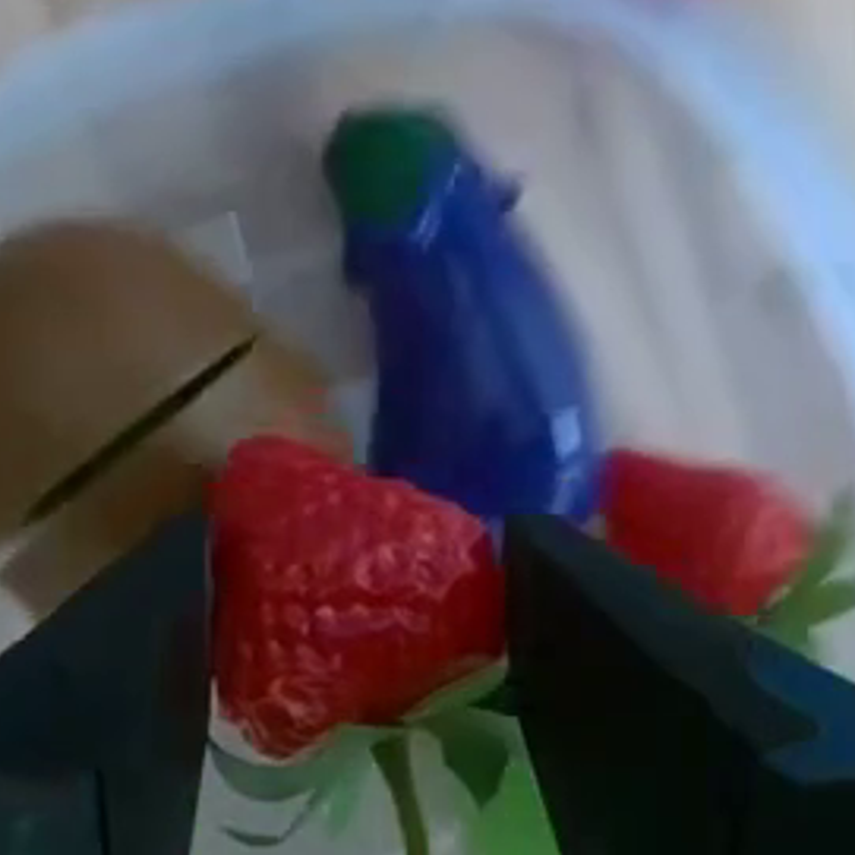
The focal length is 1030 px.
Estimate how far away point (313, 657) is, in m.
0.096
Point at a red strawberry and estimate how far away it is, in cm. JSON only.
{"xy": [342, 591], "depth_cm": 9.6}
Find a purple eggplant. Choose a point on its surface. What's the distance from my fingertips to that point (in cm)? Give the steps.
Where the fingertips would meet: pixel (374, 557), depth: about 10.9 cm
Purple eggplant: pixel (459, 345), depth: about 14.1 cm
Forward = object depth - fingertip depth = 14.1 - 10.9 = 3.2 cm
Right of the fingertips: about 1.5 cm
Down from the fingertips: about -2.4 cm
Straight-line distance = sqrt(forward^2 + right^2 + down^2) = sqrt(3.2^2 + 1.5^2 + (-2.4)^2) = 4.3 cm
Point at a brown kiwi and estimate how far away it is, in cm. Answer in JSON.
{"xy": [70, 392], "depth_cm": 11.8}
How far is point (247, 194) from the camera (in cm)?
17.8
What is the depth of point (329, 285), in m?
0.178
